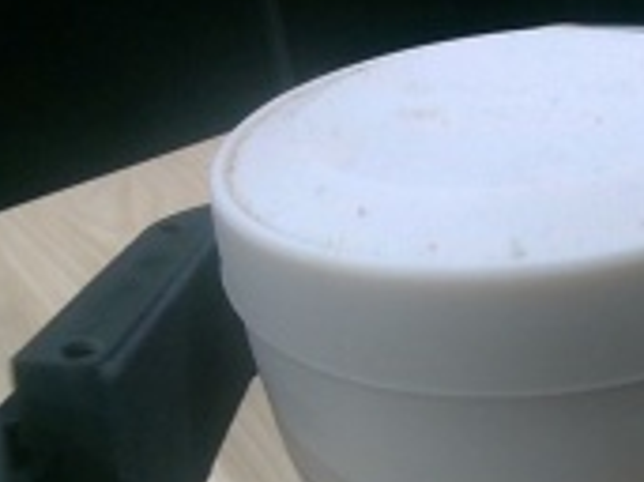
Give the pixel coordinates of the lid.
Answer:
(544, 175)
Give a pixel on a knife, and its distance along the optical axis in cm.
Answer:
I can't find the knife in this picture.
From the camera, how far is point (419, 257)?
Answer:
Roughly 6 centimeters.
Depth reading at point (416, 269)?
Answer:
Roughly 6 centimeters.
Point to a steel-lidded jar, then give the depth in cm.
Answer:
I'd need a view that shows the steel-lidded jar, and this one doesn't.
